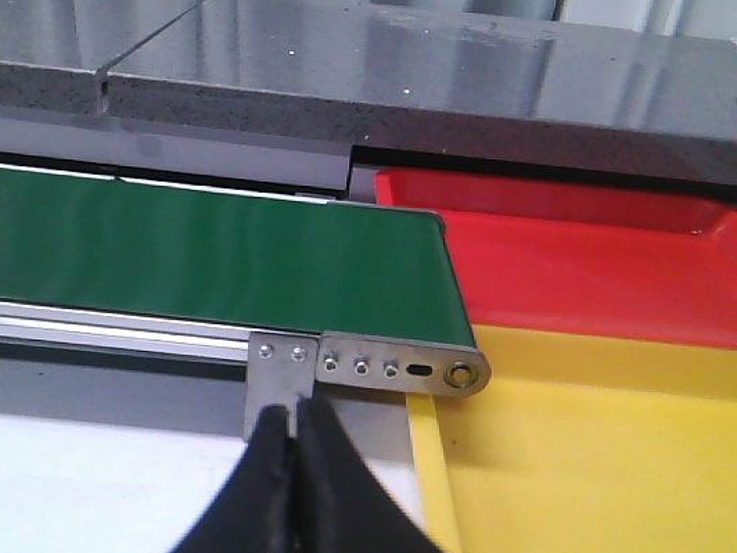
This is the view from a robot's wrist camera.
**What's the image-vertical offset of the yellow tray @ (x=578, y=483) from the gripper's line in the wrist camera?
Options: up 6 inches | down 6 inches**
down 6 inches

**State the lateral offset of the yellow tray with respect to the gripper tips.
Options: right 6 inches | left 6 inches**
right 6 inches

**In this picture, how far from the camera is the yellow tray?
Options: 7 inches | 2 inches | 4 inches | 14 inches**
14 inches

